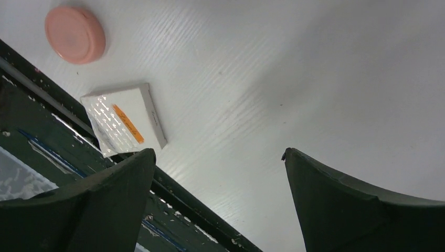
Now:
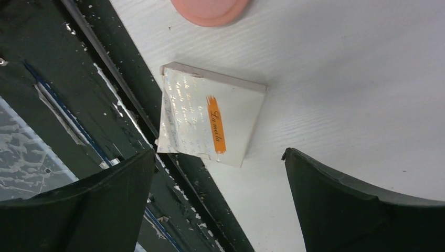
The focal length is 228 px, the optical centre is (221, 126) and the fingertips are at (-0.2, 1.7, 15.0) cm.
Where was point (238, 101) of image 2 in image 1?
[128, 100]
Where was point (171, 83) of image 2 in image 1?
[88, 106]
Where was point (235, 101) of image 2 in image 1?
[127, 100]
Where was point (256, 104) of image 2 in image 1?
[139, 96]
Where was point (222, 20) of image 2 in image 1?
[90, 54]
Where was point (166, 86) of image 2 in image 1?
[87, 109]
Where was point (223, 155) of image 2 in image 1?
[144, 143]
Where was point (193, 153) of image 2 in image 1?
[127, 149]
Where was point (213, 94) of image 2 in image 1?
[113, 102]
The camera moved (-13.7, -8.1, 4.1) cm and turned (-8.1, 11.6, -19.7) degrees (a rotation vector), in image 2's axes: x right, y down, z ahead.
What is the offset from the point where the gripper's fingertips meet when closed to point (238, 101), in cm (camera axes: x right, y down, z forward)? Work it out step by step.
Match in image 1: (128, 100)
Lens distortion: small
With the camera's turn undone = (128, 100) rotated by (8.1, -11.6, 19.7) degrees = (87, 19)
Disparity in x = 87 − 238 = -151 px
Pixels from centre = 87 − 221 = -134 px
Depth = (focal length × move right − pixels from centre × move ahead) / disparity = (228 × (-13.7) − (-134) × 4.1) / (-151) = (-3123.6 − (-549.4)) / (-151) = -2574.2 / (-151) = 17.0 cm
Right of the camera = (x − centre x) × depth / focal length = (238 − 221) × 17.0 / 228 = 1.3 cm
Down from the camera = (y − centre y) × depth / focal length = (101 − 126) × 17.0 / 228 = -1.9 cm
From the fingertips = (right, down, depth) − fingertips = (1.3, -1.9, 17.0) − (-0.2, 1.7, 15.0) = (1.5, -3.6, 2.0) cm
Would the fingertips close on that exact spot? no
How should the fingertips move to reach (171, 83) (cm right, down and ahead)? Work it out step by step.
Match in image 1: (88, 106)
Lens distortion: small
With the camera's turn undone = (88, 106) rotated by (8.1, -11.6, 19.7) degrees = (35, 6)
Disparity in x = 35 − 171 = -136 px
Pixels from centre = 35 − 221 = -186 px
Depth = (focal length × move right − pixels from centre × move ahead) / disparity = (228 × (-13.7) − (-186) × 4.1) / (-136) = (-3123.6 − (-762.6)) / (-136) = -2361 / (-136) = 17.4 cm
Right of the camera = (x − centre x) × depth / focal length = (171 − 221) × 17.4 / 228 = -3.8 cm
Down from the camera = (y − centre y) × depth / focal length = (83 − 126) × 17.4 / 228 = -3.3 cm
From the fingertips = (right, down, depth) − fingertips = (-3.8, -3.3, 17.4) − (-0.2, 1.7, 15.0) = (-3.6, -5.0, 2.4) cm
Would the fingertips close on that exact spot? no
